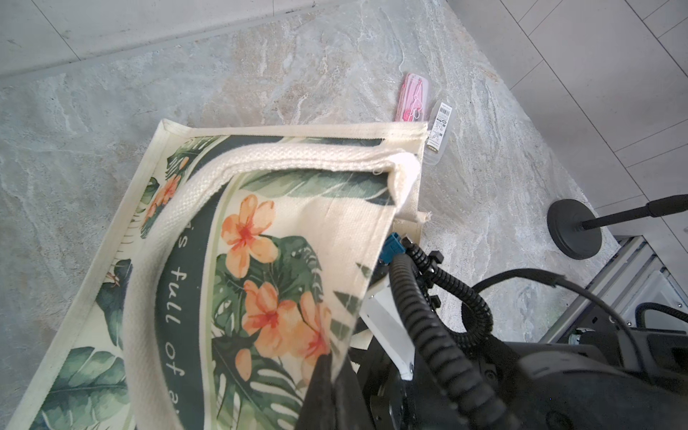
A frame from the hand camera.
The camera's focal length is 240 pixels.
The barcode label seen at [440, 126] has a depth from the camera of 0.46 metres.
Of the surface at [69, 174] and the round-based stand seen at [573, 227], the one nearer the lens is the surface at [69, 174].
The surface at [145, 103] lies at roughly 0.35 metres from the camera.
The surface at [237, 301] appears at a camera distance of 0.13 metres.
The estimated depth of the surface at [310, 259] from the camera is 0.12 metres.
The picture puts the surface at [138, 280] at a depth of 0.15 metres.
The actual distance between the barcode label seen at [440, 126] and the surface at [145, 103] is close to 0.49 metres.
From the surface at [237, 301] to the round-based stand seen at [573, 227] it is 0.61 metres.
